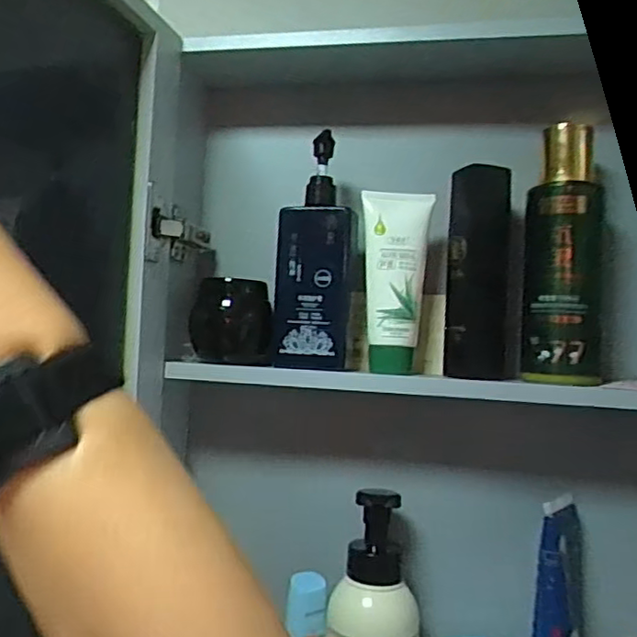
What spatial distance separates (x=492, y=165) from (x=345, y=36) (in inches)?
6.16

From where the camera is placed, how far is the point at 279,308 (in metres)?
0.53

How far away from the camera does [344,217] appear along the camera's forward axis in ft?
1.71

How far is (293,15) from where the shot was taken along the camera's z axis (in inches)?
25.09

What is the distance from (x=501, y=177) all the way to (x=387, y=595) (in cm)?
33.9

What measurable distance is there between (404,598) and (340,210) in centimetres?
30.9

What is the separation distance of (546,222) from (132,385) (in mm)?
335

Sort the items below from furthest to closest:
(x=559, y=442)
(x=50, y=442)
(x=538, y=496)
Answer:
1. (x=559, y=442)
2. (x=538, y=496)
3. (x=50, y=442)

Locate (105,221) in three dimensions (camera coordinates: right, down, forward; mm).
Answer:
(-194, -88, 594)

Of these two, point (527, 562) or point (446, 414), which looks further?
point (446, 414)

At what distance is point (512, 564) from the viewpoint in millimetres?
513

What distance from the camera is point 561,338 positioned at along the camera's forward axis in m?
0.49

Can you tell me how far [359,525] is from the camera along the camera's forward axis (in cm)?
52.3

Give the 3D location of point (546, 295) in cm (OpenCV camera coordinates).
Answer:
(17.2, -1.8, 49.3)

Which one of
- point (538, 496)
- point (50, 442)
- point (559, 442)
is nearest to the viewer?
point (50, 442)

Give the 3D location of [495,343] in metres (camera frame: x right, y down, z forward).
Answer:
(0.139, 0.020, 0.513)

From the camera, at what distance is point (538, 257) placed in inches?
19.59

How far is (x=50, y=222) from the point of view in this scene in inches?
23.72

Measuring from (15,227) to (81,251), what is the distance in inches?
2.64

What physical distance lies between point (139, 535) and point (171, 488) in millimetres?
21

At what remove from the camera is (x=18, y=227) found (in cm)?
60.6

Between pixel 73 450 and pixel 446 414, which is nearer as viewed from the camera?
pixel 73 450

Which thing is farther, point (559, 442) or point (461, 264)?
point (559, 442)
